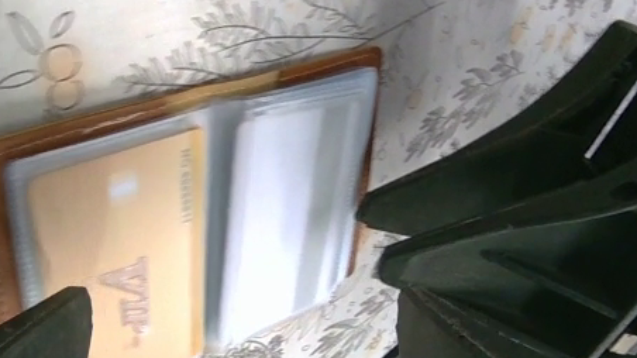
Which way is the tan card at 117,205 from the fingertips, left or right, and how far?
Around 3.5 cm left.
find the forward offset of the tan card at 117,205 from the fingertips along the tool axis
About 2.5 cm along the axis.
